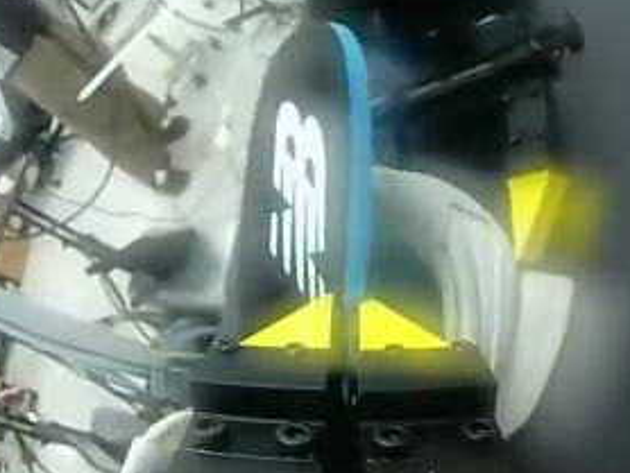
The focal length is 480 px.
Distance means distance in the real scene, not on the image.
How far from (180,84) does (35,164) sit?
159.7 centimetres

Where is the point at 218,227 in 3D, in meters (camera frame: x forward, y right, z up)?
(1.134, -0.229, 0.017)

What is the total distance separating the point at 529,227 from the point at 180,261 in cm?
108.2

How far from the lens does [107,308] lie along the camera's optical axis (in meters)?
2.006

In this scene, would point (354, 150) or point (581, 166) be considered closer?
point (354, 150)

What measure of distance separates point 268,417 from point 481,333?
0.109 meters

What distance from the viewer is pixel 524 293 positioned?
20.4cm

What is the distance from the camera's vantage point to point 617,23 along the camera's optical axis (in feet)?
0.724

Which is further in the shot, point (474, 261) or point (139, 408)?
point (139, 408)

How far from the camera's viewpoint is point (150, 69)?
2.459 meters

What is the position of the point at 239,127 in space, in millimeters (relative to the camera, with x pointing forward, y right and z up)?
(1868, -308, 428)

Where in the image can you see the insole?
(298, 195)

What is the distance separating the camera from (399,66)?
0.232 meters

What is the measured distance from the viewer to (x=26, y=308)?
0.817 meters

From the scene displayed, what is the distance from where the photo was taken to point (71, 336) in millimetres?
882

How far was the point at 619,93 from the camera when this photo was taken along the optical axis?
211 mm

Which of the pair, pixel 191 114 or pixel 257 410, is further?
pixel 191 114

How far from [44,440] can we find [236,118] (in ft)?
4.634
